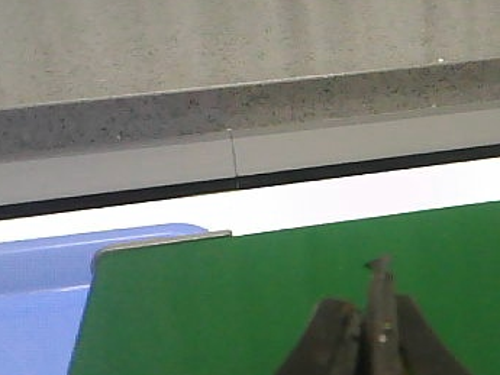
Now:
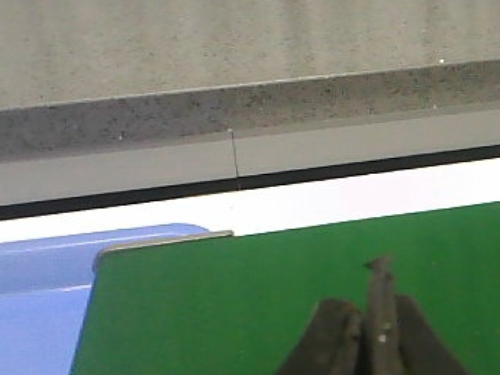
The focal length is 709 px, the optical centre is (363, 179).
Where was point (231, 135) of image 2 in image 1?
[230, 134]
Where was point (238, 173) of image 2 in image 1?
[237, 172]
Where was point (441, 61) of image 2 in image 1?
[440, 60]
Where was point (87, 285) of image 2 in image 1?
[85, 285]
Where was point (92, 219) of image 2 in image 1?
[88, 219]
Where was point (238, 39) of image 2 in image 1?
[236, 39]
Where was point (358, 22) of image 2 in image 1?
[357, 21]
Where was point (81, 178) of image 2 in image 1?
[79, 178]
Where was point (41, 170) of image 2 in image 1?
[39, 169]
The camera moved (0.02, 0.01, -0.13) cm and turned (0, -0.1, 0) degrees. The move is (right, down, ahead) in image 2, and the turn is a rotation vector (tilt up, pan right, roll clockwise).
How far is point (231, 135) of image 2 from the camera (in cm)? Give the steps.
Match in image 1: (230, 134)
Lens distortion: small
Corrected for the turn = (230, 134) rotated by (0, 0.1, 0) degrees = (231, 134)
Parallax in y = 134 - 135 = -1 px, too small to triangulate
Estimated depth ≈ 57.5 cm
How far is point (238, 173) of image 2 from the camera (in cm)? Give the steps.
Match in image 1: (237, 172)
Lens distortion: small
Corrected for the turn = (237, 172) rotated by (0, 0.1, 0) degrees = (238, 172)
Parallax in y = 172 - 173 = -1 px, too small to triangulate
Estimated depth ≈ 59.5 cm
